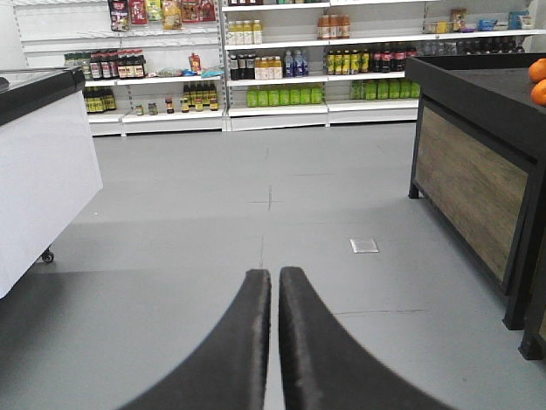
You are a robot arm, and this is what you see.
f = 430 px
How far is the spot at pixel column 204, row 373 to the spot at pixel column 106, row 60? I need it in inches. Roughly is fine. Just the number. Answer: 168
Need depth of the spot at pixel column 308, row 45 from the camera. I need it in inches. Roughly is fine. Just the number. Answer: 148
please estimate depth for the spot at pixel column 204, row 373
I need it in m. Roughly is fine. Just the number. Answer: 0.07
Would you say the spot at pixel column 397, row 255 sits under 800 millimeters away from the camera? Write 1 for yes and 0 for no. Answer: 0
